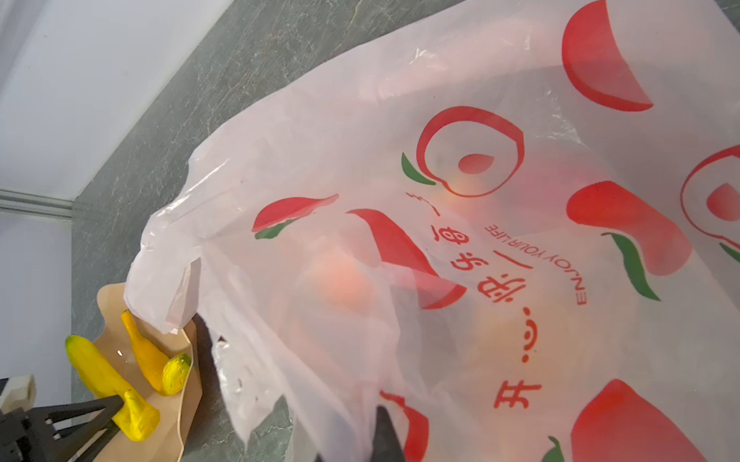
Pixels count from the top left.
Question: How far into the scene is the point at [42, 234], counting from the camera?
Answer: About 75.2cm.

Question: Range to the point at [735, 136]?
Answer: About 19.9cm.

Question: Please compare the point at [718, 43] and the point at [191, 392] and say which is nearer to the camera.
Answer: The point at [718, 43].

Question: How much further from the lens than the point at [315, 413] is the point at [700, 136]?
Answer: About 12.2cm.

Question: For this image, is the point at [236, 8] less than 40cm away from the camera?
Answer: No.

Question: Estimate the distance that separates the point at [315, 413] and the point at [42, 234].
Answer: About 95.8cm.

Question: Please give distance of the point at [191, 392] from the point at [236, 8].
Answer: About 46.1cm.

